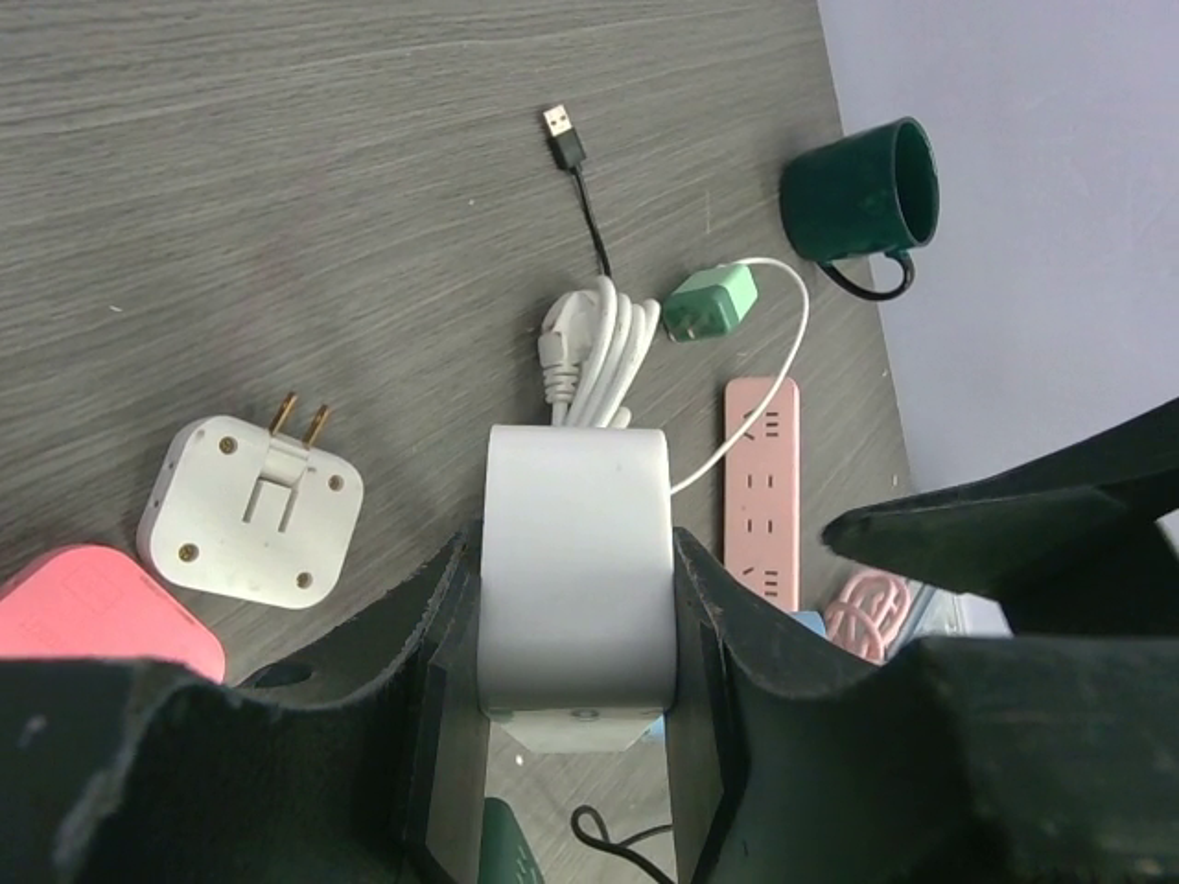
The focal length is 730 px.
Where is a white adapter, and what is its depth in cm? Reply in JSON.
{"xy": [251, 514], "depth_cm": 24.0}
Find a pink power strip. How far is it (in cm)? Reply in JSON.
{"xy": [763, 461], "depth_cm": 45.1}
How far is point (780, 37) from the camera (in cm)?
53.8
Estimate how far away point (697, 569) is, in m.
0.111
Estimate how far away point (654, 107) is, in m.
0.425
